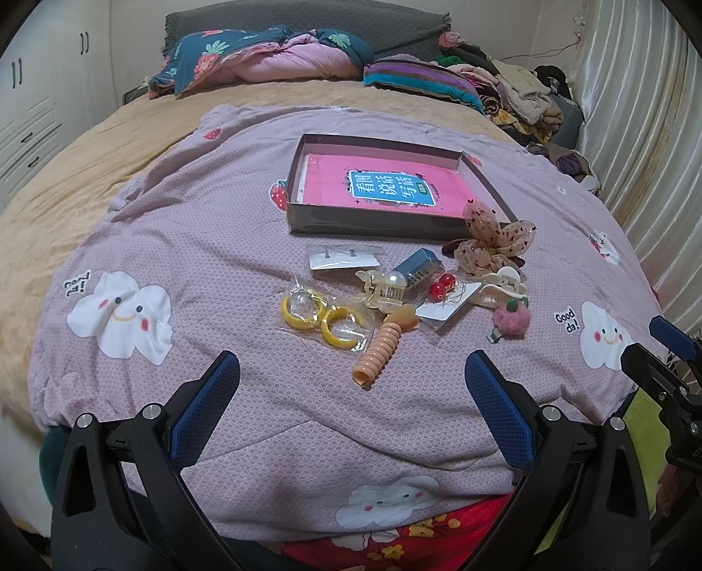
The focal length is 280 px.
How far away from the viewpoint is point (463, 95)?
1026mm

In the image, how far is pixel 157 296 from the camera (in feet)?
0.758

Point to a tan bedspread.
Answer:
(82, 173)

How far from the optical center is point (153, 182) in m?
0.324

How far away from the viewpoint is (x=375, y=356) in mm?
207

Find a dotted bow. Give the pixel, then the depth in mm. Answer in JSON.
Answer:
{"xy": [490, 244], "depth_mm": 267}

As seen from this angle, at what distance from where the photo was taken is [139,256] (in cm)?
25.2

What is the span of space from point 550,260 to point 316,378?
14.37 inches

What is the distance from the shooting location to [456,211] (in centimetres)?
37.9

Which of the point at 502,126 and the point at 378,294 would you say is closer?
the point at 378,294

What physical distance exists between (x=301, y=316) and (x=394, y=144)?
37.2cm

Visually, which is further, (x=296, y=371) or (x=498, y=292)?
(x=498, y=292)

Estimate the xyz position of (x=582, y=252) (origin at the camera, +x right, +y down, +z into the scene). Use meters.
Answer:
(0.423, -0.058, 0.371)

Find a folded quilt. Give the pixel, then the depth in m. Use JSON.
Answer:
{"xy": [271, 60], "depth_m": 0.908}

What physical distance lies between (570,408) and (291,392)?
0.956 feet

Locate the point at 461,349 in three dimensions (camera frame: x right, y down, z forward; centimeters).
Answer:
(10.0, 5.8, 23.1)

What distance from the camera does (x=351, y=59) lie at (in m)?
1.011

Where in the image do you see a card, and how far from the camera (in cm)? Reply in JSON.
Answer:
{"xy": [444, 309], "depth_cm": 23.8}

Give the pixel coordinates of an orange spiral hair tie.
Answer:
(378, 350)

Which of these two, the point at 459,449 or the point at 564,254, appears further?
the point at 564,254

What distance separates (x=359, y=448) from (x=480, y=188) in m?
0.427

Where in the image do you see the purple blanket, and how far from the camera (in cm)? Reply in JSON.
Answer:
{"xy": [194, 226], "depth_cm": 29.4}

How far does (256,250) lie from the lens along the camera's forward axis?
0.914ft
